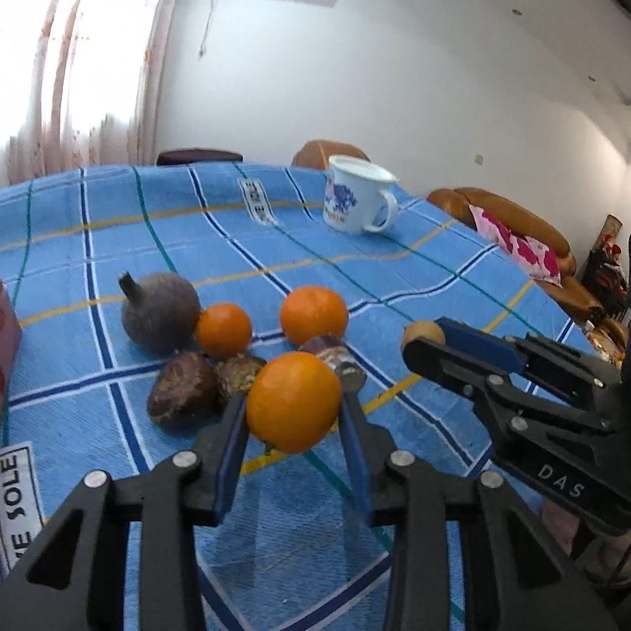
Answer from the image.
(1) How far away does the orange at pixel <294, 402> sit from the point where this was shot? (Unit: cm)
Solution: 10.1 cm
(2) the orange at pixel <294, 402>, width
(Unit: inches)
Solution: 1.3 in
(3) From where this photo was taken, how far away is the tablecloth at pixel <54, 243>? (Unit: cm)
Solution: 25.3 cm
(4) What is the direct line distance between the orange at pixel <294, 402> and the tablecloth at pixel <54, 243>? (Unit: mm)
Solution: 330 mm
